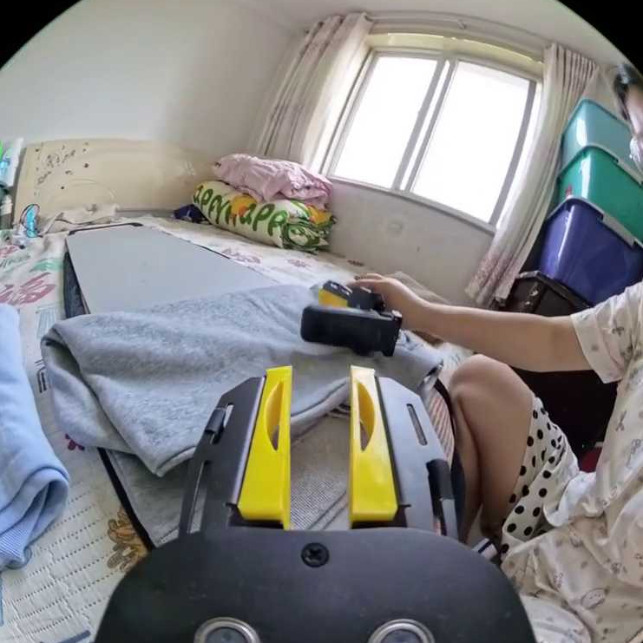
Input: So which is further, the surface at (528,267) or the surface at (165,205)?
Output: the surface at (165,205)
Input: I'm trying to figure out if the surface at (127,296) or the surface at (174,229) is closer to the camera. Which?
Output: the surface at (127,296)
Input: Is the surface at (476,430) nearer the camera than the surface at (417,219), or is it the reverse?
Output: the surface at (476,430)
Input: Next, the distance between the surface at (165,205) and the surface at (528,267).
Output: 292.9 cm
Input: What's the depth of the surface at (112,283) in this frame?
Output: 47.3 cm
